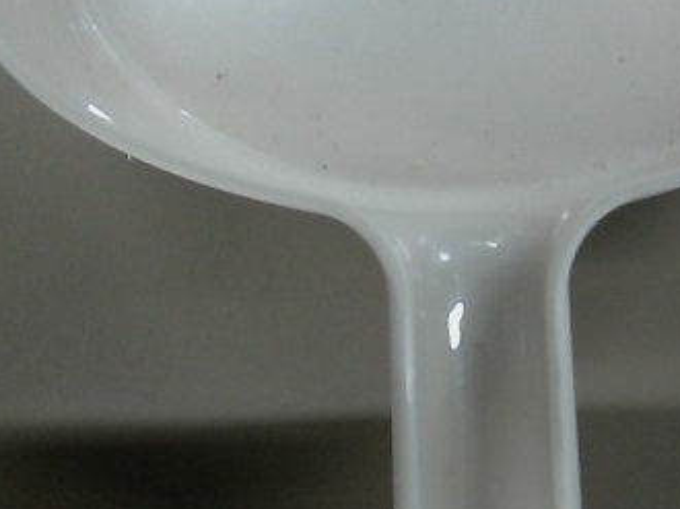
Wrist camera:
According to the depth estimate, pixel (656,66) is 0.208m from the camera.
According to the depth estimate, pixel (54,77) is 0.200m from the camera.
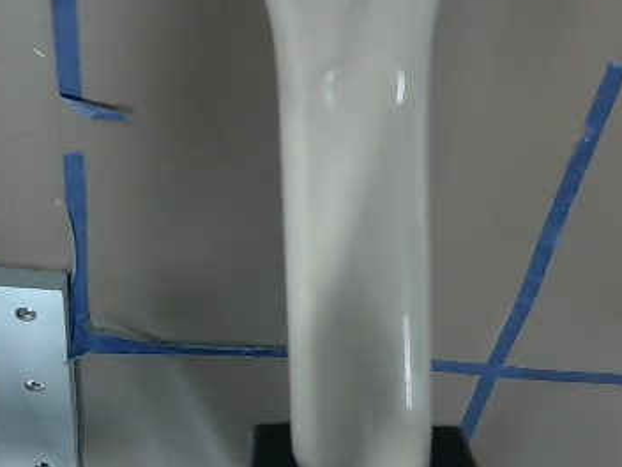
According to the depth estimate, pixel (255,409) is 0.510m from the camera.
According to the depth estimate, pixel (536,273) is 0.442m from the camera.
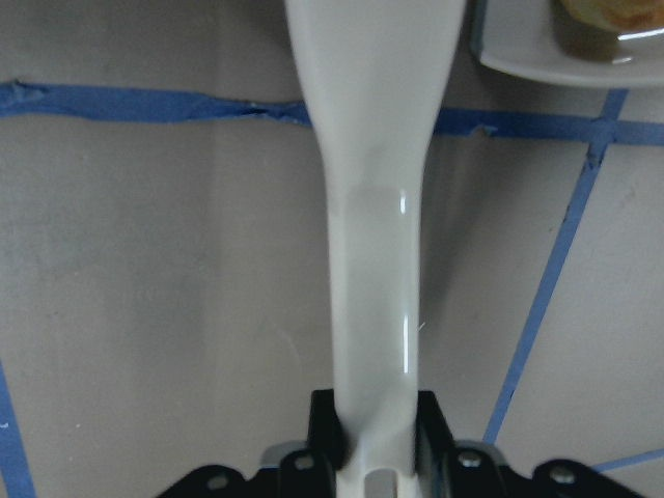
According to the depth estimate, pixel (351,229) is 0.121m from the camera.
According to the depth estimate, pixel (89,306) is 0.171m from the camera.
